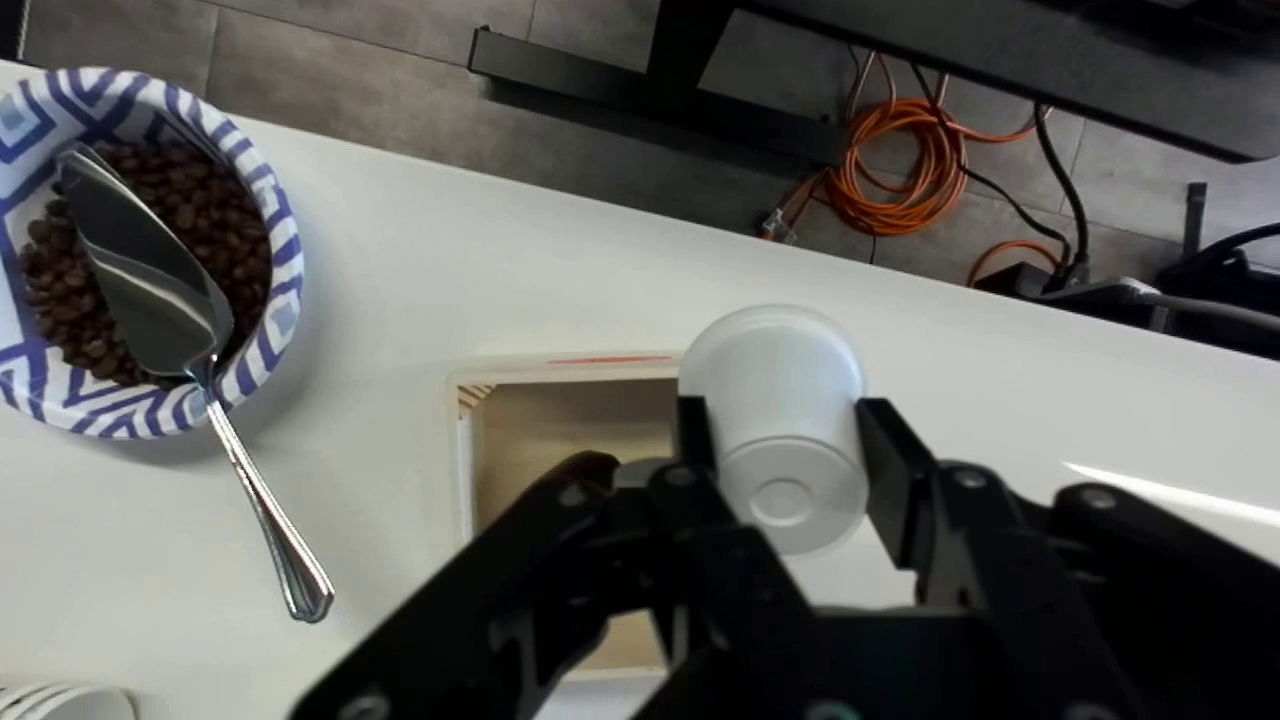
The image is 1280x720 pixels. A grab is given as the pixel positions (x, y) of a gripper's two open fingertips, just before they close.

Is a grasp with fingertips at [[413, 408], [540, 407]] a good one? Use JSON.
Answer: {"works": true}

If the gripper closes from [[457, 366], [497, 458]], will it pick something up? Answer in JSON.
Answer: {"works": false, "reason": "slips"}

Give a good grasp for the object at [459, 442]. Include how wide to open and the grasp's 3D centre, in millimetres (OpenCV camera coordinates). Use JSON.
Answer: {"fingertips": [[438, 441], [501, 440]], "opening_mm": 28, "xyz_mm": [-78, 35, 330]}

